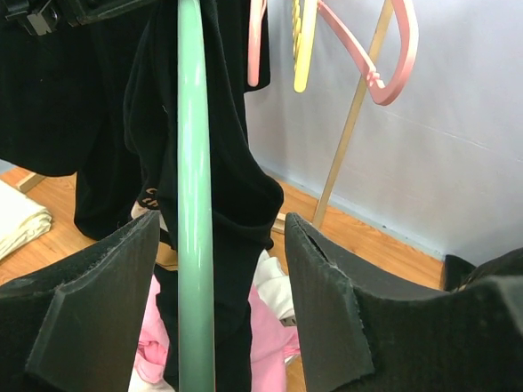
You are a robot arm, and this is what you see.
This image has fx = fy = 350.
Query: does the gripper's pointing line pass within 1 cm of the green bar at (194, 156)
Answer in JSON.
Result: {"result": false}
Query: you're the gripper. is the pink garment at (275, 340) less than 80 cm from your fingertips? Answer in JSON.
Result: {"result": true}
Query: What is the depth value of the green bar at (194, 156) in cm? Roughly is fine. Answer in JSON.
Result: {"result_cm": 14}
